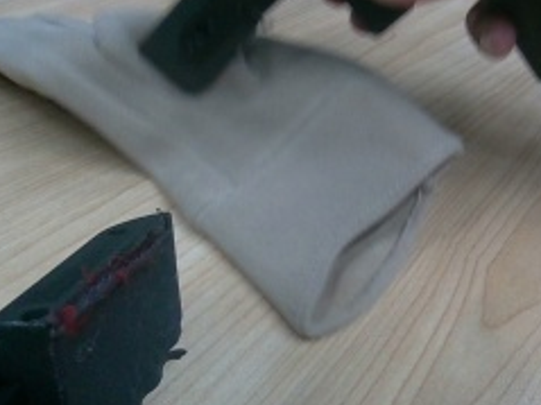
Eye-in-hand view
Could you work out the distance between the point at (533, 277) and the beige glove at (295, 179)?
Straight line: 8.8 cm.
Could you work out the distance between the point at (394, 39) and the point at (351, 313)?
Straight line: 18.9 cm.
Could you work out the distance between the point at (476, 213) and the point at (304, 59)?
Straight line: 8.8 cm.
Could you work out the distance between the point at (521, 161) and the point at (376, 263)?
Straight line: 9.0 cm.
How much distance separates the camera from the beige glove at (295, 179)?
About 17.6 cm from the camera.
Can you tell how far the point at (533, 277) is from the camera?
Roughly 15.3 cm from the viewpoint.
